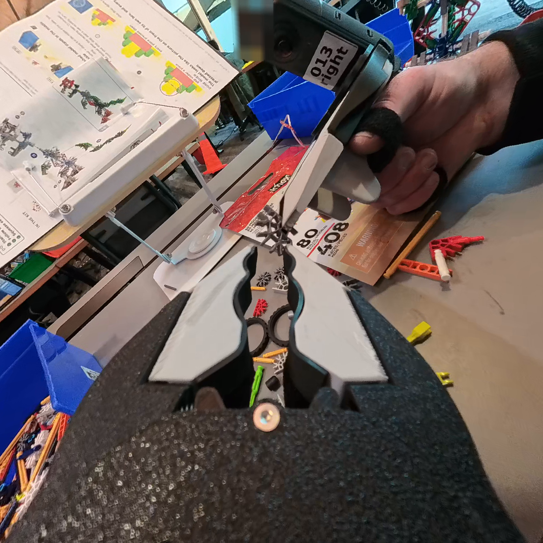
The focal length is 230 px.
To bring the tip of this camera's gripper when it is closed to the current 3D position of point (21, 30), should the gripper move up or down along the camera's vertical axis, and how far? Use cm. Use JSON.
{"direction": "up", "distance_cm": 33.2}

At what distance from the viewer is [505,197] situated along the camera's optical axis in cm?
20.0

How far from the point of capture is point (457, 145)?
0.615 ft

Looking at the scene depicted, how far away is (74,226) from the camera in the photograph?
0.286 m

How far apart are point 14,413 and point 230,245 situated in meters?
0.394

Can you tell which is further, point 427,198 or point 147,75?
point 147,75

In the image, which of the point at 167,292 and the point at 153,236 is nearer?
the point at 167,292

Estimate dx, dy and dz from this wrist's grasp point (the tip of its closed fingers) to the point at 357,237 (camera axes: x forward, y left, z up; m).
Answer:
(0.087, -0.091, 0.021)

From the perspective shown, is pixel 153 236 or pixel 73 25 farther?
pixel 153 236

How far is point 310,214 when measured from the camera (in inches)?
12.54

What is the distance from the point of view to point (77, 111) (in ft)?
0.991

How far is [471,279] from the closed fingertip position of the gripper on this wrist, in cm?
15.6

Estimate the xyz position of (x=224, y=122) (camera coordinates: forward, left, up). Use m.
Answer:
(4.836, 1.006, 3.167)

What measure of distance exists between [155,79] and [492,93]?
39.6 centimetres

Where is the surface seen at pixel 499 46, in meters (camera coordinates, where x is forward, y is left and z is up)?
(0.167, -0.167, 0.165)

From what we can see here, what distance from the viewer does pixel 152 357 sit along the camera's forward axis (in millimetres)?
69

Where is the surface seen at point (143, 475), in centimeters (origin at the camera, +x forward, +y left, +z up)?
(4.3, 2.4, -3.8)

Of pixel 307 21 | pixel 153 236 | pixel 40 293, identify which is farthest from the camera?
pixel 40 293

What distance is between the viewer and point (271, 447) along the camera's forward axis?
0.047 metres

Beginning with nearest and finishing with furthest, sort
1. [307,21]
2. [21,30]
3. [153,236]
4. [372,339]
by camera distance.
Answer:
[372,339] < [307,21] < [21,30] < [153,236]

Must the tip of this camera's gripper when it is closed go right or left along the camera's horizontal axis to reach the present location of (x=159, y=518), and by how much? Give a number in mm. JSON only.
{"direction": "left", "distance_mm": 19}

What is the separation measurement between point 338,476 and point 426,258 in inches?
8.20

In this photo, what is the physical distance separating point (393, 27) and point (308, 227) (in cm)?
45.5

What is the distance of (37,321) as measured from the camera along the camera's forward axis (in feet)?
4.748

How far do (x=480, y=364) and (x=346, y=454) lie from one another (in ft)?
0.498

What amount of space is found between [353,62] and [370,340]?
23.0 cm

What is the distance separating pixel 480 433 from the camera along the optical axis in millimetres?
125
